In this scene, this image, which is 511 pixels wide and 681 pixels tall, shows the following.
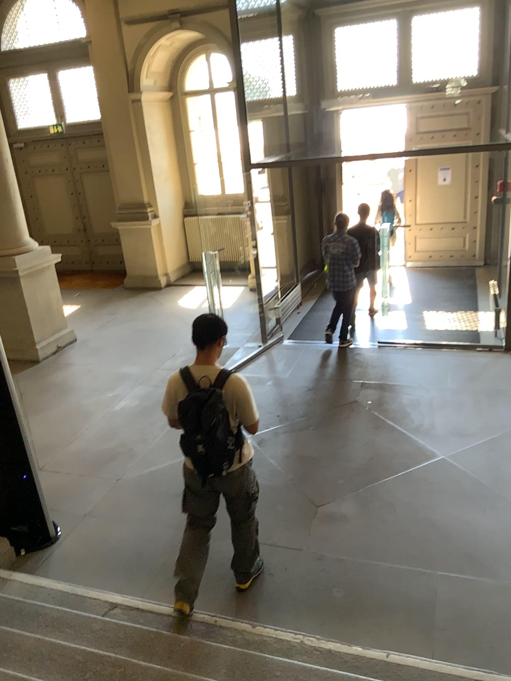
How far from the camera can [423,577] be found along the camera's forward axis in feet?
11.7

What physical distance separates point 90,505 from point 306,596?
6.41 feet

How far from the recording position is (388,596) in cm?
346

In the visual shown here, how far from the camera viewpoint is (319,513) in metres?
4.23

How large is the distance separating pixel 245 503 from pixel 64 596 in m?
1.22

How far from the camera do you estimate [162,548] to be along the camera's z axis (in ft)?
13.4

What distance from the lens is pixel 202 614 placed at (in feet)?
10.8

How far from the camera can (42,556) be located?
4004 mm

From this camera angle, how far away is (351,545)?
390cm

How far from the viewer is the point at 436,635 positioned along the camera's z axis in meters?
3.14

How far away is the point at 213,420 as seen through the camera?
297cm

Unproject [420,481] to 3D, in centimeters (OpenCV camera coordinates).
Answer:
(131, 117, 446)

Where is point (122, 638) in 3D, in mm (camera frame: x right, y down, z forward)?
(-689, 1596, 2955)

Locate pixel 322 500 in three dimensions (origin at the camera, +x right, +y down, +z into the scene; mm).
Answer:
(524, 1294, 4379)
